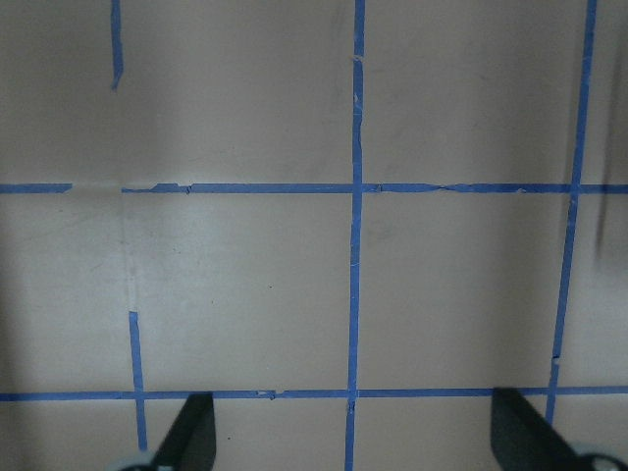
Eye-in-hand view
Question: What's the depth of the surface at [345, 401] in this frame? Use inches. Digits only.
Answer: 21.1

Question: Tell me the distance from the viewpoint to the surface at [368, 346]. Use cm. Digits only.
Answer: 52.5

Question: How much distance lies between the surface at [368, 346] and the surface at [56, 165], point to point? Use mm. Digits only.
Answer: 392

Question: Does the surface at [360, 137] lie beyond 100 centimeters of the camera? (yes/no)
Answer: no

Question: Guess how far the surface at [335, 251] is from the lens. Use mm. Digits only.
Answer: 503

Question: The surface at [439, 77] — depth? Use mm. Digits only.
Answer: 471

